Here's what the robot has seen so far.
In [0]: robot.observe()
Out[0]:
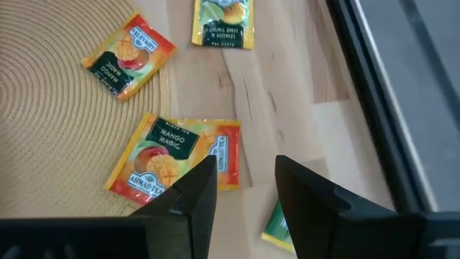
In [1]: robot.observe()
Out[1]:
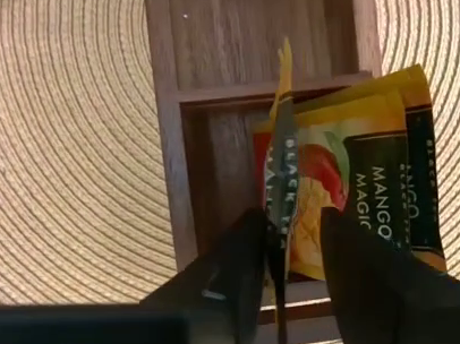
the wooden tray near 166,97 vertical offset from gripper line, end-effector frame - Up by 0.03 metres.
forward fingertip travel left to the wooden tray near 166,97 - 0.03 metres.
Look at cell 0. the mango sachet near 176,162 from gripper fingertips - 0.11 metres.
